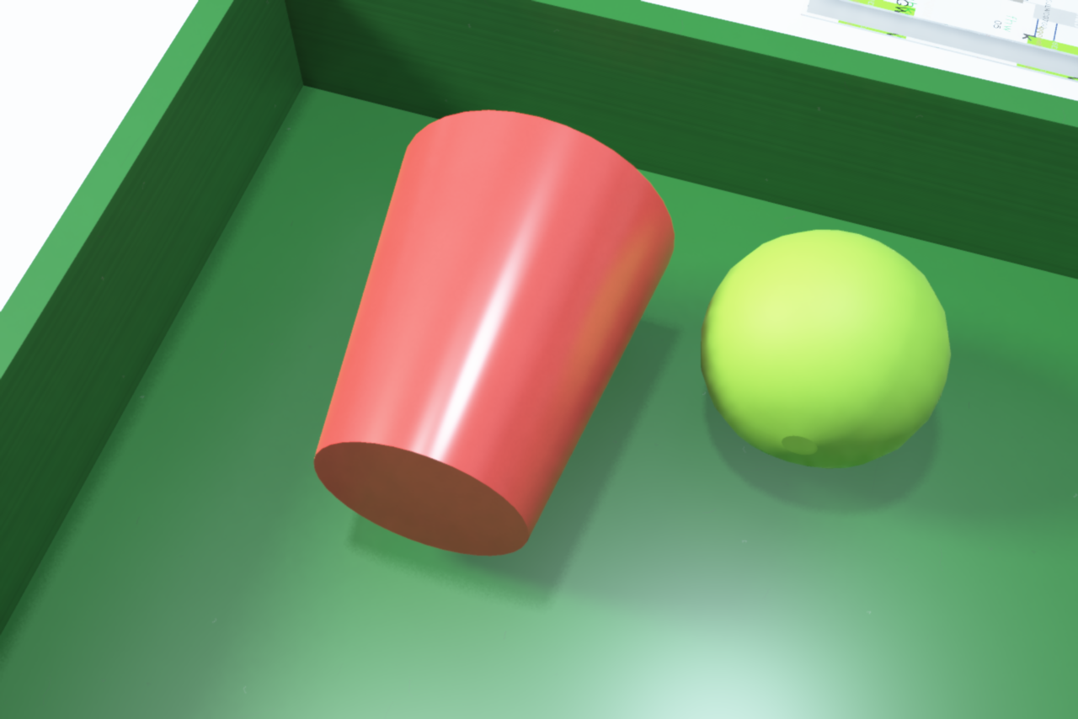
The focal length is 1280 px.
Looking through the camera, pixel (288, 416) is about 426 millimeters away.
The distance from the camera to the cup located at (489, 327) is 347 millimeters.
Along the camera's viewing axis, pixel (935, 80) is 407 millimeters out.
